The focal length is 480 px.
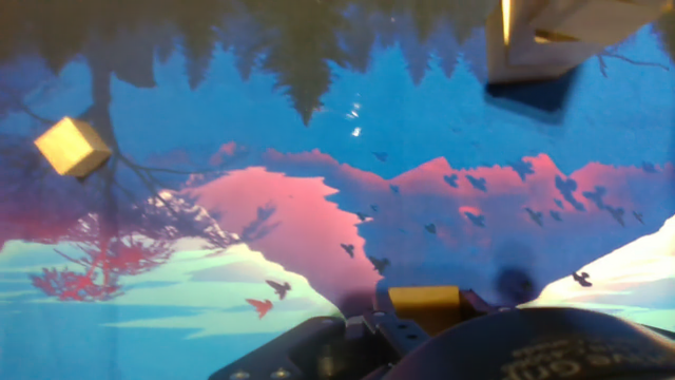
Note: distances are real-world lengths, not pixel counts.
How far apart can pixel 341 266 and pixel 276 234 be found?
0.055 m

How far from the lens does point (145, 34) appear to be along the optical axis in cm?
36.8

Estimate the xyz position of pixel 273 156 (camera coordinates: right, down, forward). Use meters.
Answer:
(-0.054, -0.027, 0.365)

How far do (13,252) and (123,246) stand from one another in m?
0.087

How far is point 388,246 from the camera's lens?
0.363 meters

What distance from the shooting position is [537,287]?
362mm

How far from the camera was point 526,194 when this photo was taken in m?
0.362

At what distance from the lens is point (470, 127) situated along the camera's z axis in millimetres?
363

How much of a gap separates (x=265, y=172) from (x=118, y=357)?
0.591 feet

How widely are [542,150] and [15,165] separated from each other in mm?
404

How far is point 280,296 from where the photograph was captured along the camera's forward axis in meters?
0.365

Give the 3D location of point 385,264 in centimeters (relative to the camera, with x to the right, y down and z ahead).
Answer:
(3.1, 5.5, 36.3)

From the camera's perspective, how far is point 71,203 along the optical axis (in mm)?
368

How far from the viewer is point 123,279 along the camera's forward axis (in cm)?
36.7

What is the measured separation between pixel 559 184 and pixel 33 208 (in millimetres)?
402

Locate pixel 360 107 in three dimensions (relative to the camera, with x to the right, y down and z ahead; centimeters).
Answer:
(1.2, -6.5, 36.4)

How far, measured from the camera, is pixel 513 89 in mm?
362

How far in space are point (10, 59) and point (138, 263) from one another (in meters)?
0.188
